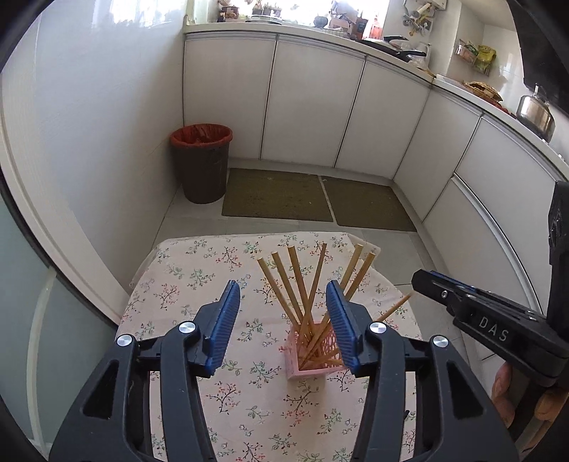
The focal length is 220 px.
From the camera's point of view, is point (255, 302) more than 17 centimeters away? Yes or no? yes
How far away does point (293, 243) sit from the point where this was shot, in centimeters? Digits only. 48.9
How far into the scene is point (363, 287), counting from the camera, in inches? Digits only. 17.8
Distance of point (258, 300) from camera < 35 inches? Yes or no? yes
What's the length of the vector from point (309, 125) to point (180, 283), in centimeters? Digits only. 90.8
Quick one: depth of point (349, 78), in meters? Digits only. 0.785
